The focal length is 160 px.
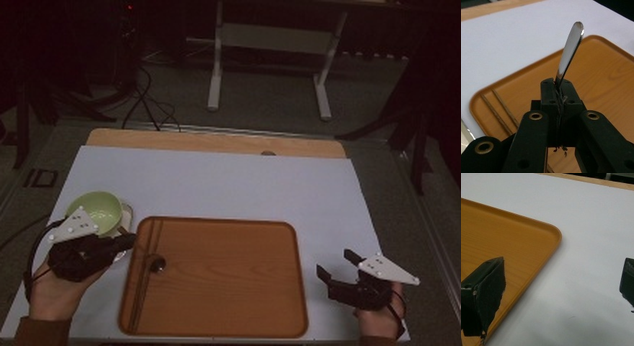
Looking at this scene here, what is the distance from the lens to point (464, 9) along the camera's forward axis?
45.6 centimetres

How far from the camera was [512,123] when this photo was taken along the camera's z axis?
9.62 inches

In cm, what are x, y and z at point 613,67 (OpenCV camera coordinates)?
(15.5, -4.5, 37.6)

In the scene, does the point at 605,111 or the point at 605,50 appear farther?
the point at 605,50

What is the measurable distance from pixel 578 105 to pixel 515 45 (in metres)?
0.320

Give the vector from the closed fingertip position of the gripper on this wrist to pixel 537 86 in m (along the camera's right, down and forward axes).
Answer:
(-0.025, -0.001, 0.186)

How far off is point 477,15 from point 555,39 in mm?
244

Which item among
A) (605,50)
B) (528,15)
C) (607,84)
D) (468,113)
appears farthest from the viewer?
(528,15)

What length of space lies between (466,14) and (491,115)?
1.160ft

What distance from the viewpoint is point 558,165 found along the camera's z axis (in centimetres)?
22.0

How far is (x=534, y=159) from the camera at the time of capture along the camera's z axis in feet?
0.162

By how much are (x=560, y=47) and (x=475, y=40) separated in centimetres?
20.3

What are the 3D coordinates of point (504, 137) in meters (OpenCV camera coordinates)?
(-0.064, 0.075, 0.229)

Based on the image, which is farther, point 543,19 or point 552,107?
point 543,19

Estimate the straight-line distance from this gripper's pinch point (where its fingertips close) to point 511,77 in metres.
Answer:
0.196

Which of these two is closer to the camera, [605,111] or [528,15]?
[605,111]

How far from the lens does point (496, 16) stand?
16.97 inches

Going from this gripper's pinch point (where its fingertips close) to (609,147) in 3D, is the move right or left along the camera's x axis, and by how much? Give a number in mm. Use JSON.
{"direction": "right", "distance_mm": 17}

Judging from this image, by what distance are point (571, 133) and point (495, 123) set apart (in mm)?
185

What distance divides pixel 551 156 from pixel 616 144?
7.38 inches

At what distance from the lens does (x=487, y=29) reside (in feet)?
1.280

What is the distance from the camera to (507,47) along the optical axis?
1.181 feet

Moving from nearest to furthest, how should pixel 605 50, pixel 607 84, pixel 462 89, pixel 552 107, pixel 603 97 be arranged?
pixel 552 107 < pixel 462 89 < pixel 603 97 < pixel 607 84 < pixel 605 50

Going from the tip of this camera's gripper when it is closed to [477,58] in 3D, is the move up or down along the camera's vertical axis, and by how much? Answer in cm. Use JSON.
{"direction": "up", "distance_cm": 6.2}

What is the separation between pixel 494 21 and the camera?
0.415 m

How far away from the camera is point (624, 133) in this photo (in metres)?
0.271

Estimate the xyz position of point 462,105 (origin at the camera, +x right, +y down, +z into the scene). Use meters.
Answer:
(-0.141, 0.031, 0.250)
